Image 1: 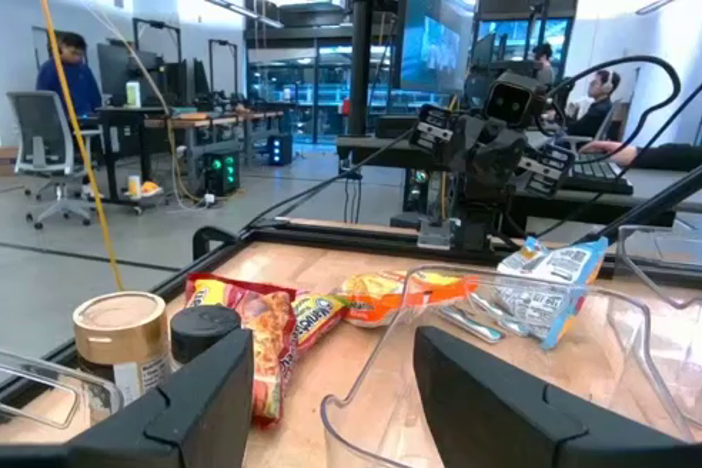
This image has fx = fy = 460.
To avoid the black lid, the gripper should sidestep right.
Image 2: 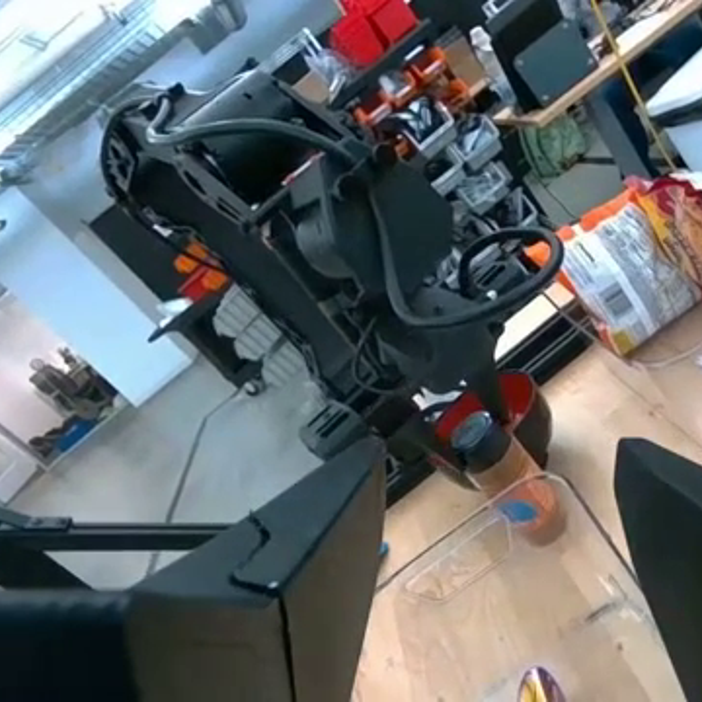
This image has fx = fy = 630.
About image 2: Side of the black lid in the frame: right.
